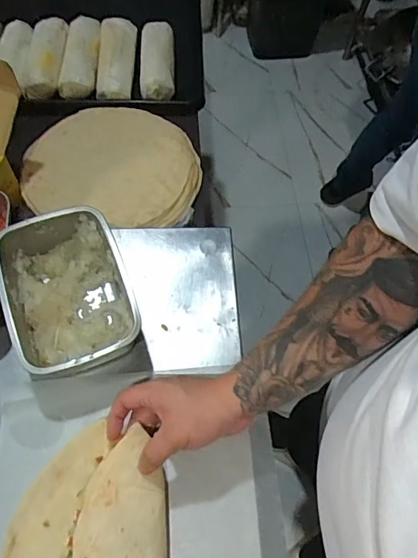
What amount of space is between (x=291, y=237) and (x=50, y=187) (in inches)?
39.93

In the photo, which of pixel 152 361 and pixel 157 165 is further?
pixel 157 165

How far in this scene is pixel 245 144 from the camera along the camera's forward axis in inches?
66.51

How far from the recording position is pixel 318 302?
0.385 metres

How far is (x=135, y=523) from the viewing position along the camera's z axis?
40.6 cm

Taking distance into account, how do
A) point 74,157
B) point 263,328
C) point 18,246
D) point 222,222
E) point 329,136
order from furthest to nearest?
1. point 329,136
2. point 222,222
3. point 263,328
4. point 74,157
5. point 18,246

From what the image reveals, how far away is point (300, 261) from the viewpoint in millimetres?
1487

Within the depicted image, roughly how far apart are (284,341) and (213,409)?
0.089 metres

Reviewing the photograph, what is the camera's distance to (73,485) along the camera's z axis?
1.495ft

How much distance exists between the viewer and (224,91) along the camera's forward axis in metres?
1.722

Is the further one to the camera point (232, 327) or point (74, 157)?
point (74, 157)

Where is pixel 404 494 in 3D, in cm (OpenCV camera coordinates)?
(11.2, 12.3, 25.0)

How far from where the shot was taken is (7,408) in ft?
1.613

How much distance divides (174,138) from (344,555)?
620 millimetres

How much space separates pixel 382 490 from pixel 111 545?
26.1 centimetres

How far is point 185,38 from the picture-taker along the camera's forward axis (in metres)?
1.026

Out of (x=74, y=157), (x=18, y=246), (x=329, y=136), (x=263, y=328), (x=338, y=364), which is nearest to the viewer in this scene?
(x=338, y=364)

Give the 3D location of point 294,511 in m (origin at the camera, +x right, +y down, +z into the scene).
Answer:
(0.232, 0.629, 1.188)

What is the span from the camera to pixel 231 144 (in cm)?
167.9

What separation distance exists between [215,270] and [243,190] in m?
1.070

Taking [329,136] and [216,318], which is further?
[329,136]

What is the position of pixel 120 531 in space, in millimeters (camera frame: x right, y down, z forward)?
(-81, 232, 402)

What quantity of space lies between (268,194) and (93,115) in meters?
0.963
